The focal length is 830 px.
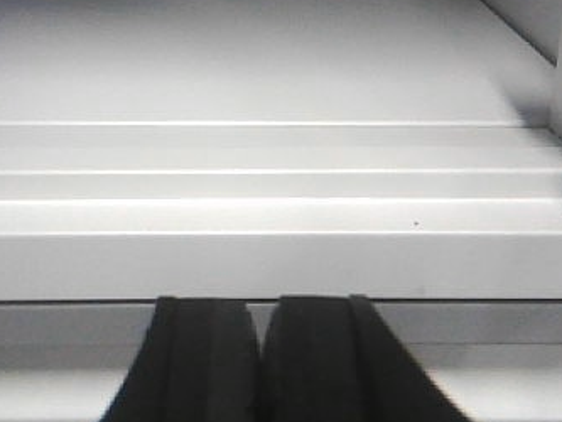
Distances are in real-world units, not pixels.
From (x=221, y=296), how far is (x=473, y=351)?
0.278 ft

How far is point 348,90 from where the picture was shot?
14.52 inches

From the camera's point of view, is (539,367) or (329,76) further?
(329,76)

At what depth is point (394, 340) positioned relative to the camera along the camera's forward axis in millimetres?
110

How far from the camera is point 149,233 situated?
25.1 centimetres

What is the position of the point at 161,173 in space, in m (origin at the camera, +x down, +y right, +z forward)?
(-0.012, -0.039, 0.271)

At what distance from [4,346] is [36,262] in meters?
0.04

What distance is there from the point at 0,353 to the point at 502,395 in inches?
6.37

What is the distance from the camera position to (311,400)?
10.1 centimetres

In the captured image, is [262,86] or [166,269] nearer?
[166,269]

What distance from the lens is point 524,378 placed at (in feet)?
0.92

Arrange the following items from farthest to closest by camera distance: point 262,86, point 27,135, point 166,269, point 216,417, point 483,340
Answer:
point 262,86, point 27,135, point 483,340, point 166,269, point 216,417

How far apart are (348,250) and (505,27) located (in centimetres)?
26.6

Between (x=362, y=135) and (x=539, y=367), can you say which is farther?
(x=362, y=135)

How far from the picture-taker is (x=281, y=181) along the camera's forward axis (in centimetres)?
27.2

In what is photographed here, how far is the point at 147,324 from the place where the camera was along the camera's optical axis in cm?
27.0

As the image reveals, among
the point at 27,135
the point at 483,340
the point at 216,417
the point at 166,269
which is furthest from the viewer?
the point at 27,135

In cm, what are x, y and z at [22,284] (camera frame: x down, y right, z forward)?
(2.2, -7.9, 25.8)

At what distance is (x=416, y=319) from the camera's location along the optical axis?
27.3cm

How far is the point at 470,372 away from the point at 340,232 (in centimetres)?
6.9

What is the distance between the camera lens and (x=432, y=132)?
318 millimetres

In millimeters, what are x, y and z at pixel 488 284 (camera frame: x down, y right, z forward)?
(22, 64, 264)

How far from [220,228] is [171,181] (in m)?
0.03
